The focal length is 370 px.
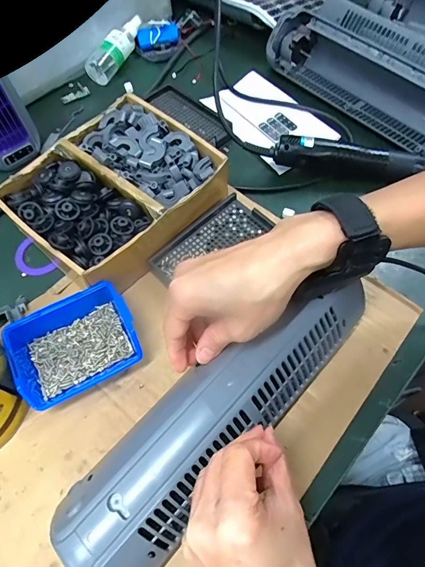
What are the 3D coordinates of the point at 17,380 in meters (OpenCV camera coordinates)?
(-0.170, 0.085, 0.327)

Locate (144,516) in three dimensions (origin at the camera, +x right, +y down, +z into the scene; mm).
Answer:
(-45, 154, 246)

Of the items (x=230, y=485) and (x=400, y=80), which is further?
(x=400, y=80)

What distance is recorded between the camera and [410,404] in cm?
67.0

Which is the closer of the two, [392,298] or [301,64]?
[392,298]

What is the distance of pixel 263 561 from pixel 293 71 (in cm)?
61.0

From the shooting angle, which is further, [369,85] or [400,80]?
[369,85]

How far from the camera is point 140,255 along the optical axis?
0.403 meters

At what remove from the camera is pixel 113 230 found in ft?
1.252

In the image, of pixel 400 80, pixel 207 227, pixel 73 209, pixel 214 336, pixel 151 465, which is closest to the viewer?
pixel 151 465

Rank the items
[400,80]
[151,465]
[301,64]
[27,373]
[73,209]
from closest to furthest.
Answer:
[151,465] → [27,373] → [73,209] → [400,80] → [301,64]

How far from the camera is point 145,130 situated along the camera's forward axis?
16.84 inches

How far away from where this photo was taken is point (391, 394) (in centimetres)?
35.5

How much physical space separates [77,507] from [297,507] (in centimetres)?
14.7

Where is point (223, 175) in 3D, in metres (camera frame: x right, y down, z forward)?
(0.013, -0.128, 0.444)

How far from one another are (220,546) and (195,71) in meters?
0.623

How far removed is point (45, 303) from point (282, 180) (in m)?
0.321

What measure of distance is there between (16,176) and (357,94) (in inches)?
18.77

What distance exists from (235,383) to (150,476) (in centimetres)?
8.6

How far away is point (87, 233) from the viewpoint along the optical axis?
374mm

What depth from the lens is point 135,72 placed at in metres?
0.611

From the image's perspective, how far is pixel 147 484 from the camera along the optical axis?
0.251 metres

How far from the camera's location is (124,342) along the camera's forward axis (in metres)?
0.371
